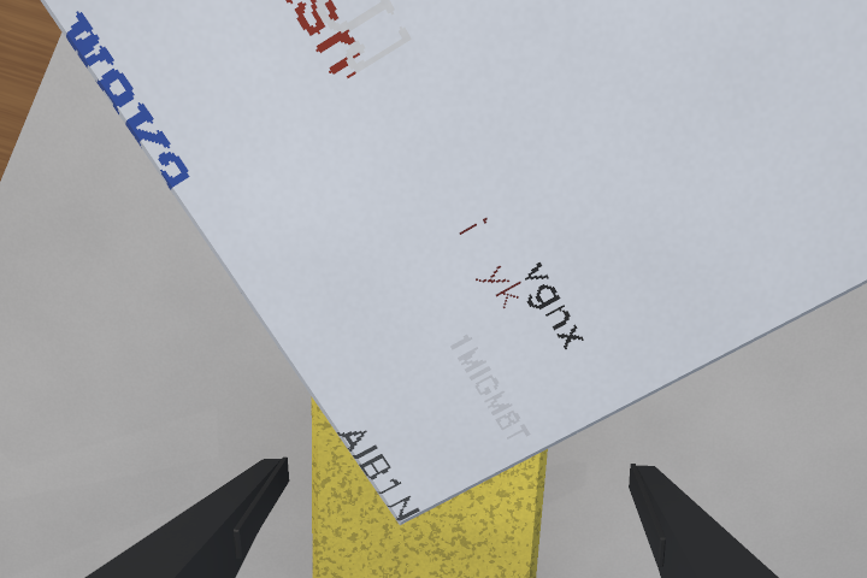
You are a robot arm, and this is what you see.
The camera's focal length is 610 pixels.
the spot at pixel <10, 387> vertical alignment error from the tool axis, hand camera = Up 0.8 inches
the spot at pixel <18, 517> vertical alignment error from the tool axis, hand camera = Down 0.8 inches
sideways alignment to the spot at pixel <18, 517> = Left 5.1 inches
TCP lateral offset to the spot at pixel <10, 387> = Left 4.9 inches
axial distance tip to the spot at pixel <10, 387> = 0.3 inches
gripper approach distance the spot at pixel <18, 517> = 0.3 inches
